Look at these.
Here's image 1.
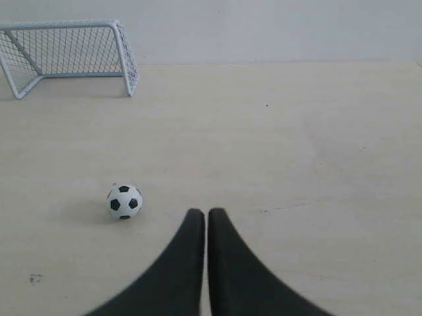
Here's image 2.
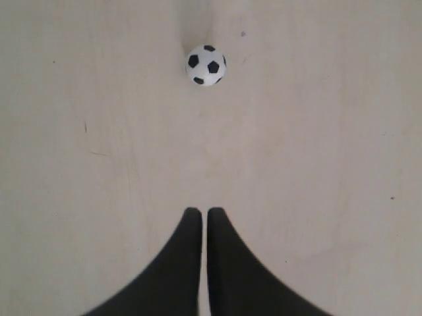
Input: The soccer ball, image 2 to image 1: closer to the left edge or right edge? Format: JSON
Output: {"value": "left edge"}
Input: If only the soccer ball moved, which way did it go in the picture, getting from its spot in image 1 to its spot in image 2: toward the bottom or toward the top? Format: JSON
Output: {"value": "toward the top"}
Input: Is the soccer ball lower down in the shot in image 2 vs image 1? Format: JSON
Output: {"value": "no"}
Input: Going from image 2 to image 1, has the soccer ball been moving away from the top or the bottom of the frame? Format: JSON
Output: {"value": "the top"}
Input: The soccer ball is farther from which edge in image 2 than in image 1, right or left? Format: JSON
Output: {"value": "left"}
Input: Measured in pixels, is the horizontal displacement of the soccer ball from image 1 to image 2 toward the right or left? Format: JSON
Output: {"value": "right"}
